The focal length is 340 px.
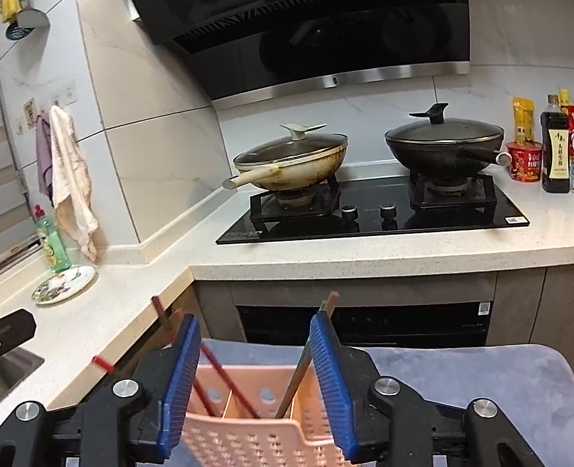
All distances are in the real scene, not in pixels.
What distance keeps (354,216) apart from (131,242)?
0.560m

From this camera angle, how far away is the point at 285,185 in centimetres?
86.1

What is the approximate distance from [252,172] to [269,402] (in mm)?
493

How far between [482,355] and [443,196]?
0.485 meters

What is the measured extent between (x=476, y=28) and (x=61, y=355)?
1422 millimetres

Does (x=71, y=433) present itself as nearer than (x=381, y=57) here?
Yes

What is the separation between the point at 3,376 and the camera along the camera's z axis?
0.442 m

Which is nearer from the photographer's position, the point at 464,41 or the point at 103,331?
the point at 103,331

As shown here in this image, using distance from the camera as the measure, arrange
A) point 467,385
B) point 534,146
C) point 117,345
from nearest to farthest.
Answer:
point 467,385 → point 117,345 → point 534,146

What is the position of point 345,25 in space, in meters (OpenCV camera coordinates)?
(0.180, -0.596, 0.835)

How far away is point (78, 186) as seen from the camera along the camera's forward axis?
75.1 cm

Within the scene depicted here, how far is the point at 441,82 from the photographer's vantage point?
37.62 inches

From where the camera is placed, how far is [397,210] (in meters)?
0.822

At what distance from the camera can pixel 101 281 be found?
769 mm

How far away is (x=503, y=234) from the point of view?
601 mm

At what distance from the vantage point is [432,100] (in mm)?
990

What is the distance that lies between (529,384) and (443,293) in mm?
301

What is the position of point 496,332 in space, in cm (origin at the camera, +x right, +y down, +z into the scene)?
(47.6, 21.6, 63.2)

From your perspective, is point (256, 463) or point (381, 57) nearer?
point (256, 463)

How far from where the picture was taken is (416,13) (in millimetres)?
753

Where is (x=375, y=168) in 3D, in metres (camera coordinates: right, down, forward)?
(0.305, -0.221, 1.119)

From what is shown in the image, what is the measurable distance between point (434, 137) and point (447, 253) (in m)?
0.272

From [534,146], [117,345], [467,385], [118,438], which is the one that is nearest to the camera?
[118,438]
